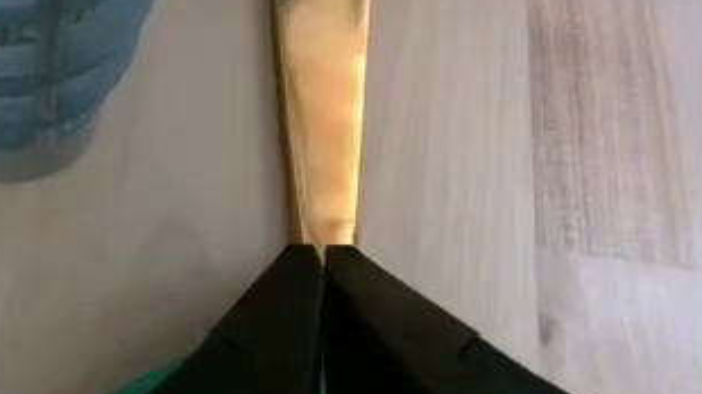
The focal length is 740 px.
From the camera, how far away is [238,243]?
0.369 ft

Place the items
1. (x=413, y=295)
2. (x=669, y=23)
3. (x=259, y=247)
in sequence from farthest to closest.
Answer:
(x=669, y=23)
(x=259, y=247)
(x=413, y=295)

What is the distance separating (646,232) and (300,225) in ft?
0.23

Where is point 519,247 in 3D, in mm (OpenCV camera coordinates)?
(28, 9, 133)

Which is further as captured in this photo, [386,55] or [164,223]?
[386,55]

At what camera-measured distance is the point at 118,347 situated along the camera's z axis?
10.2cm

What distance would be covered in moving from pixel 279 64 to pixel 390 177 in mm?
27

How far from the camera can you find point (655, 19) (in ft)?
0.52

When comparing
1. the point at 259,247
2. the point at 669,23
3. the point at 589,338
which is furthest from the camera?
the point at 669,23

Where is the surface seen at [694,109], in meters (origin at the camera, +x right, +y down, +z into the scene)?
(0.067, -0.018, 0.158)

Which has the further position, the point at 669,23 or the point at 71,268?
the point at 669,23

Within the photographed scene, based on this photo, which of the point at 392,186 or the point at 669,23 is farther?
the point at 669,23

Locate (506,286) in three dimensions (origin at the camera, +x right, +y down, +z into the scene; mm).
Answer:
(25, 15, 131)

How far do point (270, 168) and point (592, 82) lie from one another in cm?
6.9

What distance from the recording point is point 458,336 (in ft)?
0.26

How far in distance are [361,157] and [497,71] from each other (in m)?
0.04

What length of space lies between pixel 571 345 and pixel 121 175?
8.1cm

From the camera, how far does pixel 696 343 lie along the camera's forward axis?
0.14 m

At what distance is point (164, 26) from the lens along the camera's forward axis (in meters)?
0.12

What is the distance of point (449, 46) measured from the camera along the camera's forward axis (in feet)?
0.45

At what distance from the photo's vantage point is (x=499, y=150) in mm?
136

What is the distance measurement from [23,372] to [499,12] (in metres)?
0.10

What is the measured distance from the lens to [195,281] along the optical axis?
4.27 inches
